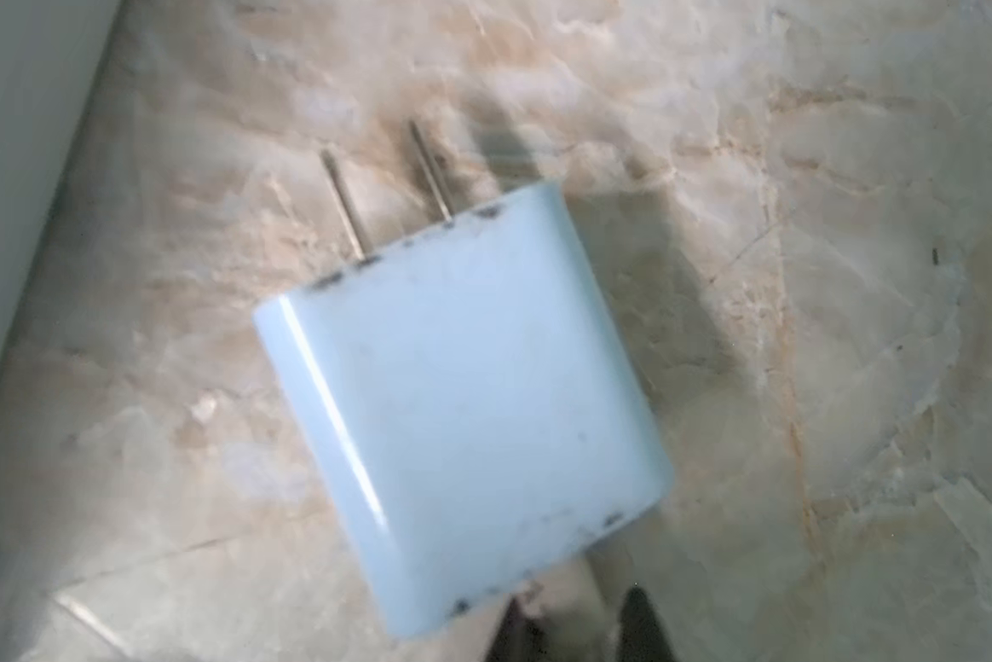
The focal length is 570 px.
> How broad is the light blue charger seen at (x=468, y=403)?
The light blue charger seen at (x=468, y=403): about 4.1cm.
